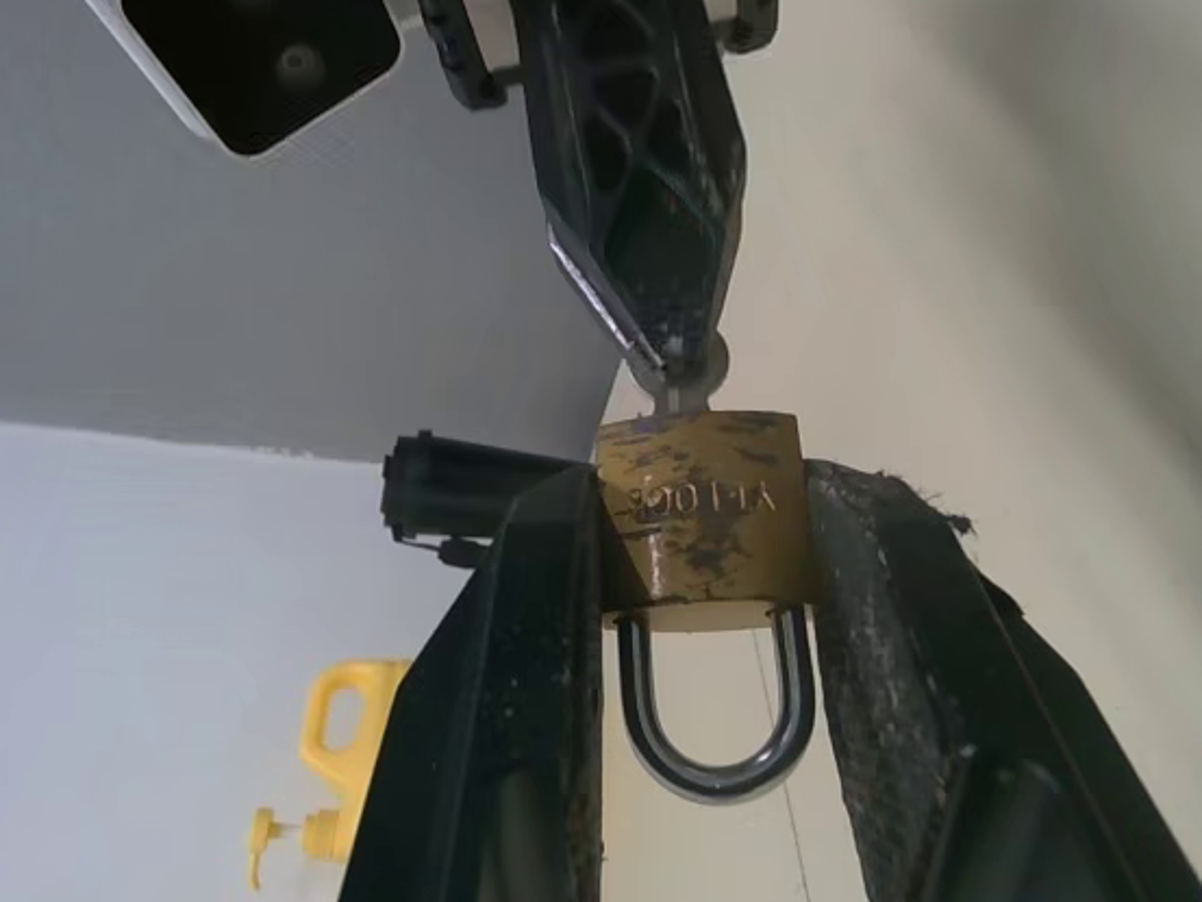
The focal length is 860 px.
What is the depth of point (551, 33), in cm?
11.1
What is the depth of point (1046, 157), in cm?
22.5
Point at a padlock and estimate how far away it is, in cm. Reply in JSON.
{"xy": [707, 553], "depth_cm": 8.9}
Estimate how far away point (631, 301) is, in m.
0.106
